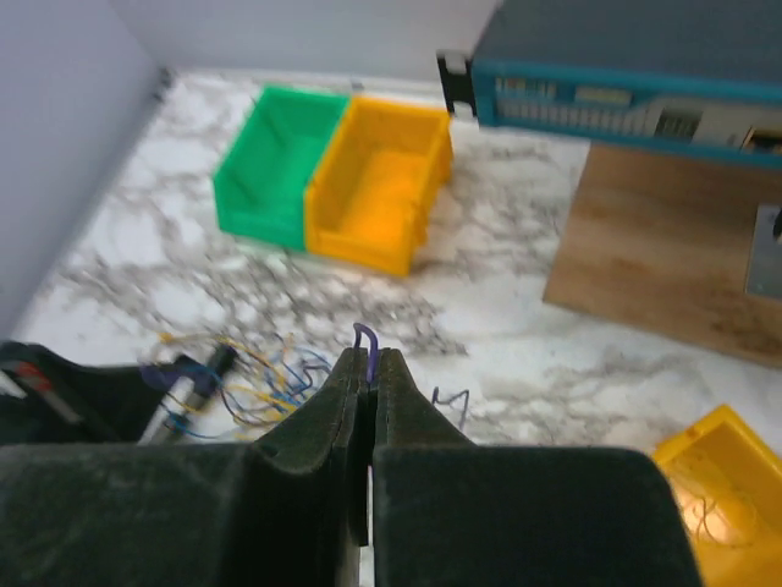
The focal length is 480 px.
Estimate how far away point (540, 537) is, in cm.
3.0
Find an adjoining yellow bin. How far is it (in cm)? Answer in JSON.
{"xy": [384, 165], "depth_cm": 59.2}
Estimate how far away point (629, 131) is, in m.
0.231
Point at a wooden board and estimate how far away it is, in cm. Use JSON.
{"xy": [653, 256], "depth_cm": 47.1}
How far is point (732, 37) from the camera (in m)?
0.201
